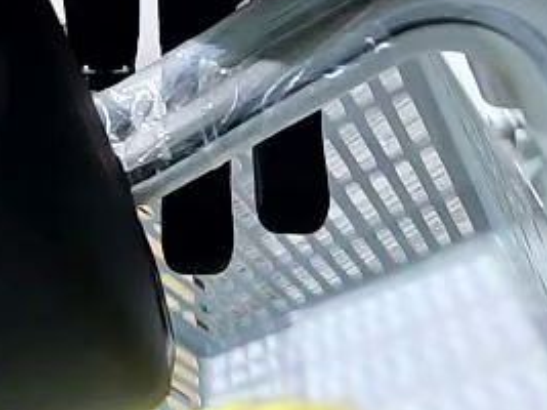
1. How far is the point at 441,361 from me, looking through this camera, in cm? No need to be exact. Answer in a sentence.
The scene depth at the point at 441,361 is 38 cm.
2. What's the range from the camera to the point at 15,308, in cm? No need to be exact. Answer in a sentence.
In camera coordinates, the point at 15,308 has a depth of 7 cm.
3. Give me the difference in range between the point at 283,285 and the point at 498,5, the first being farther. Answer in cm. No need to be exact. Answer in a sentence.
The depth gap between the point at 498,5 and the farther point at 283,285 is 33 cm.
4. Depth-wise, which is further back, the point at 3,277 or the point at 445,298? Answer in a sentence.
Out of the point at 3,277 and the point at 445,298, the one further from the camera is the point at 445,298.
